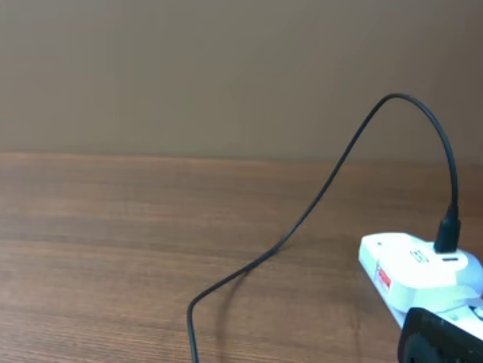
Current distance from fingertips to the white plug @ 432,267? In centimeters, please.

28 cm

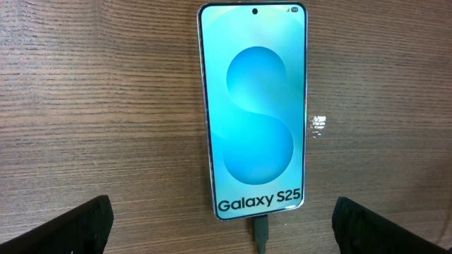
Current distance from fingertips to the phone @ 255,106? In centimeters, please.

8 cm

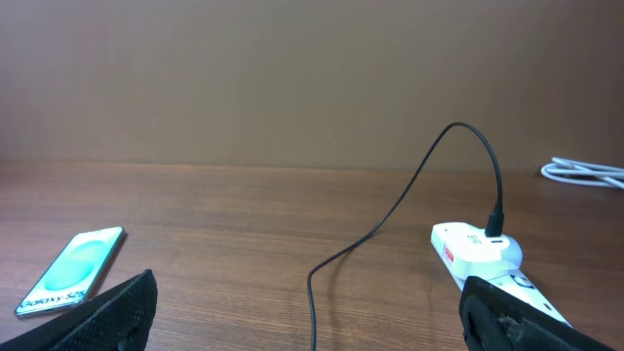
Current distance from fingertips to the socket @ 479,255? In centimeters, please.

27 cm

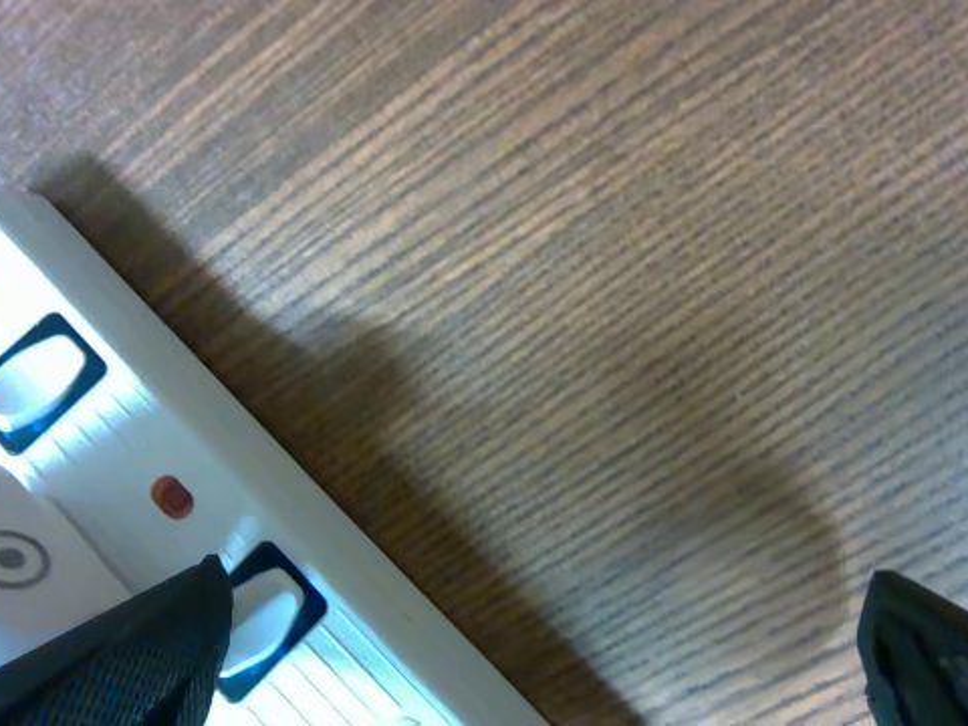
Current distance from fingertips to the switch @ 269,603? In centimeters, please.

4 cm

